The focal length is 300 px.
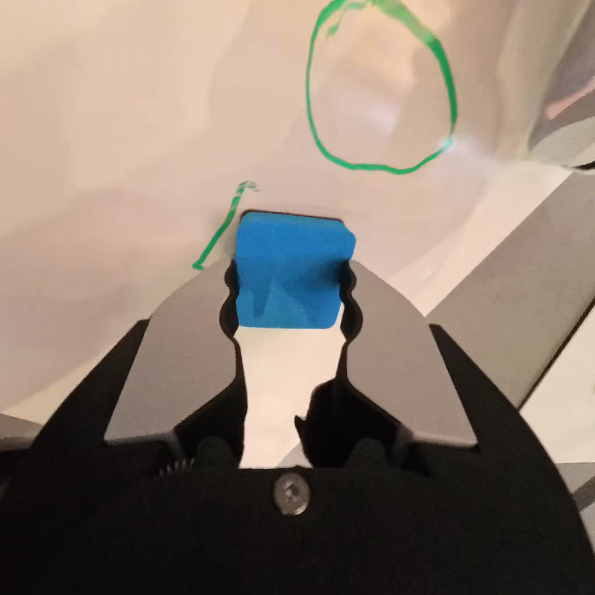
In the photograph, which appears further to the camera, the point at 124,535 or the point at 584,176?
the point at 584,176

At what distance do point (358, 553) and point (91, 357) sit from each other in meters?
0.171

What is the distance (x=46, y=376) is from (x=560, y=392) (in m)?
0.343

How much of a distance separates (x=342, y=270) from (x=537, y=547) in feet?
0.326

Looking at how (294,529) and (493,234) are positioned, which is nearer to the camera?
(294,529)

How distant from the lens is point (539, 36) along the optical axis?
115 mm

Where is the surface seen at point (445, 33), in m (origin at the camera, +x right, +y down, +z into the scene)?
(0.056, -0.100, 0.110)

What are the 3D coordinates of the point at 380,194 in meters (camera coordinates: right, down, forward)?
(0.039, -0.049, 0.140)

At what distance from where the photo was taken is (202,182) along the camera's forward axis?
0.126m

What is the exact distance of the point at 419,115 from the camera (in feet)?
0.407

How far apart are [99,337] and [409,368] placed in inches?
6.13

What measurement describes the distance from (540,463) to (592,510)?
1.516 feet

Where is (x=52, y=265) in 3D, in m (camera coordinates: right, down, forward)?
(-0.113, -0.015, 0.136)

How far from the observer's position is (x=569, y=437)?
0.267 m

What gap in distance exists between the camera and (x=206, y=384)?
7.3 cm

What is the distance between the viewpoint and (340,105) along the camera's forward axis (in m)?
0.118

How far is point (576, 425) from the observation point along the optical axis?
258mm

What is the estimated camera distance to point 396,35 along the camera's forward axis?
0.109 meters

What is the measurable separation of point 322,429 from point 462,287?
0.129m

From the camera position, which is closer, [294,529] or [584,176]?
[294,529]

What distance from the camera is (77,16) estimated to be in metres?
0.094
